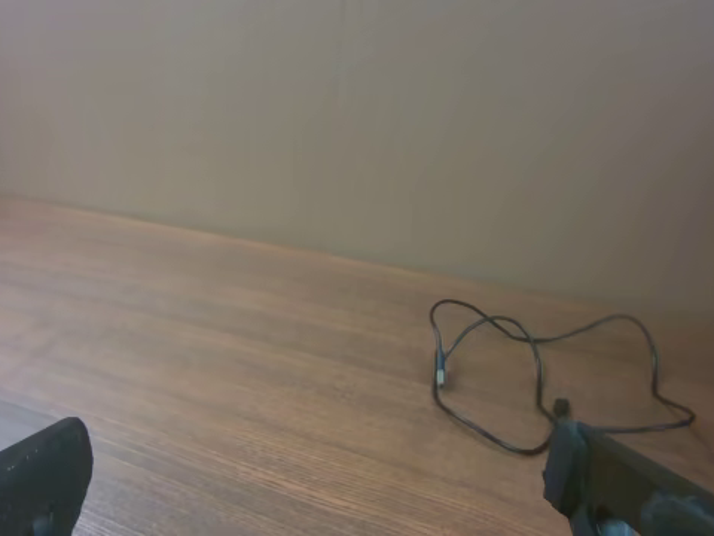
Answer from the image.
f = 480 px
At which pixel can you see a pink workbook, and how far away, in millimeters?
not in frame
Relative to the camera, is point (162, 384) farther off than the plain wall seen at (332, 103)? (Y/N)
N
